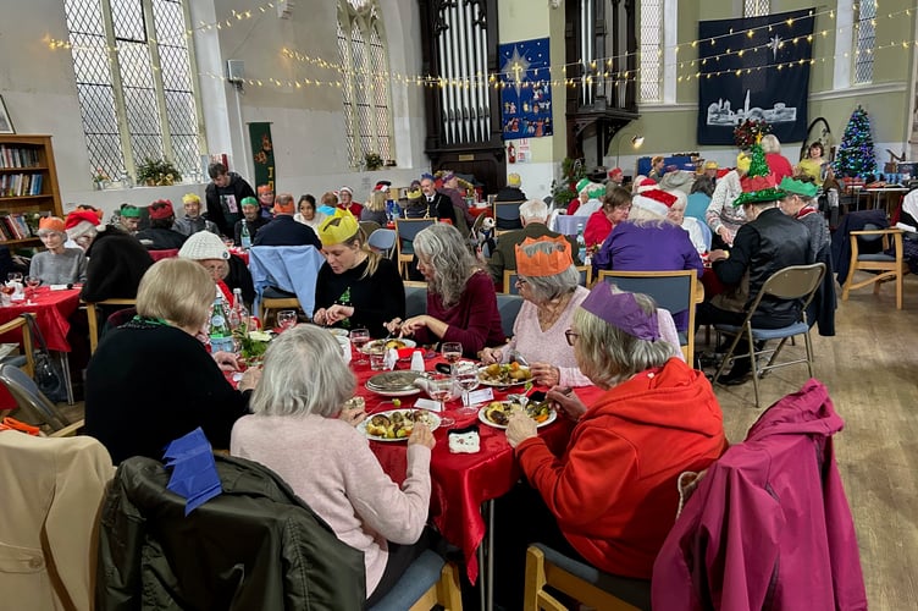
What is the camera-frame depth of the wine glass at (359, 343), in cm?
283.4
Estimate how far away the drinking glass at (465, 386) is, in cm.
220.8
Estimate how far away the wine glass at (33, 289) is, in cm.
468.4
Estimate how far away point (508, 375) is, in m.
2.258
